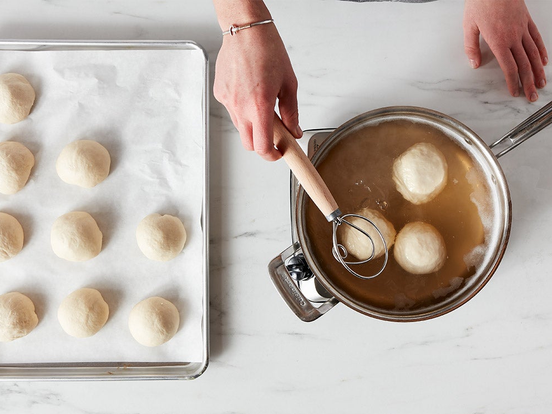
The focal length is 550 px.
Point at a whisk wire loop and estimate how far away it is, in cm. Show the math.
Position in the image: (344, 253)
Edge pixels: (338, 216), (377, 276)
Size in the image = √((377 - 338)² + (276 - 216)²) = 72 px
Physical size ≈ 7.4 cm
Distance from the camera = focal length · physical size / size in the image = 550 · 7.4 / 72 = 56.5 cm
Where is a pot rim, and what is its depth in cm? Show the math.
Position in the image: (497, 190)
Edge pixels: (405, 319), (433, 110)
Size in the image = √((433 - 405)² + (319 - 110)²) = 211 px
Physical size ≈ 22.0 cm
Distance from the camera = focal length · physical size / size in the image = 550 · 22.0 / 211 = 57.3 cm
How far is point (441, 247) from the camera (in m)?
0.59
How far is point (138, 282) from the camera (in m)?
0.70
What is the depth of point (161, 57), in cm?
71.0
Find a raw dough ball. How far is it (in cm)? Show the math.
Position in the image: (420, 173)
Edge pixels: (411, 202), (429, 143)
Size in the image = √((429 - 411)² + (202 - 143)²) = 62 px
Physical size ≈ 6.7 cm
Distance from the camera = focal length · physical size / size in the image = 550 · 6.7 / 62 = 59.4 cm
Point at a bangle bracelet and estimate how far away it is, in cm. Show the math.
Position in the image: (245, 26)
Edge pixels: (222, 33), (272, 20)
Size in the image = √((272 - 222)² + (33 - 20)²) = 52 px
Physical size ≈ 5.0 cm
Distance from the camera = focal length · physical size / size in the image = 550 · 5.0 / 52 = 52.9 cm
